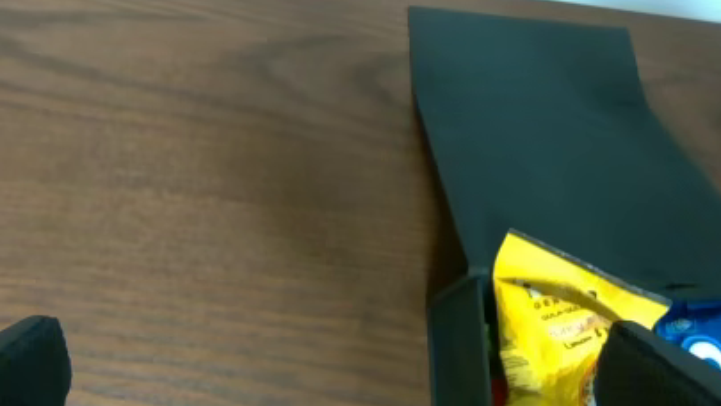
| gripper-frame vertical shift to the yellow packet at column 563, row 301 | Down: 13.1cm. |
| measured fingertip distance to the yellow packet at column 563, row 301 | 23.9cm. |
